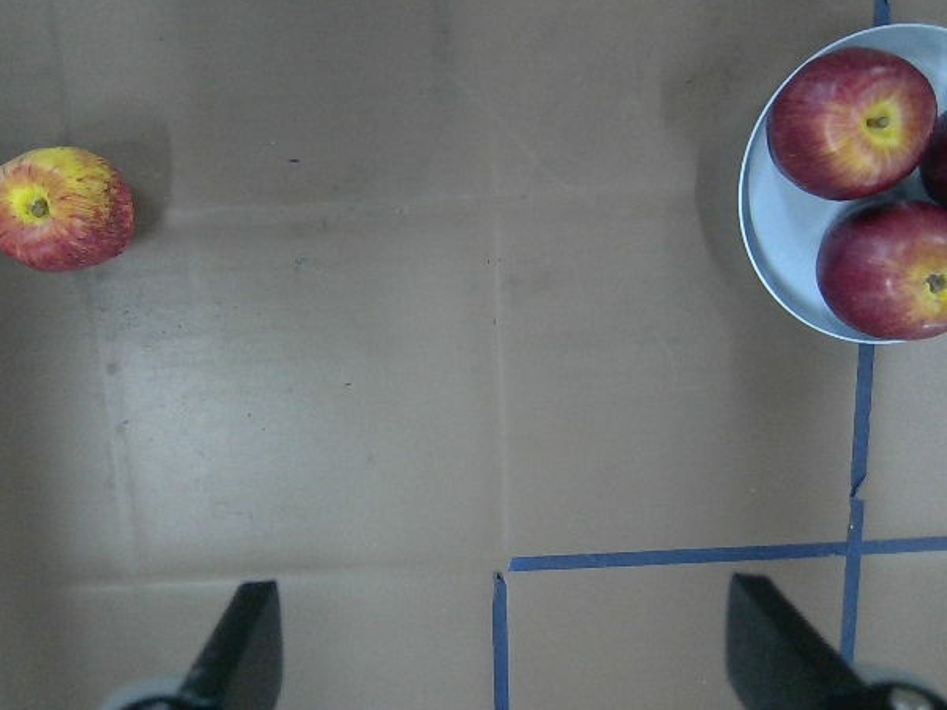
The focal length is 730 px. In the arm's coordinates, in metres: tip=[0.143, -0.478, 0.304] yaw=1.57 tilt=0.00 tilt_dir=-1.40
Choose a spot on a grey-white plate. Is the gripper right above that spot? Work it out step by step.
Grey-white plate: at (767, 221)
Where the gripper would land: (466, 369)
Gap right in the image ≈ 0.181 m
Gap up in the image ≈ 0.088 m
Image right, in the arm's axes = (cos(yaw), sin(yaw)) = (cos(1.57), sin(1.57)) = (0.001, 1.000)
Image up, in the arm's axes = (-sin(yaw), cos(yaw)) = (-1.000, 0.001)
Move = gap right × image right + gap up × image up = 0.181 × (0.001, 1.000) + 0.088 × (-1.000, 0.001) = (-0.088, 0.181) m
Goal = tip + move = (0.143, -0.478) + (-0.088, 0.181) = (0.055, -0.297) m
Distance to move = √((-0.088)² + 0.181²) = 0.201 m
Lined up (within 0.02 m)? 0.201 ≥ 0.02, so no
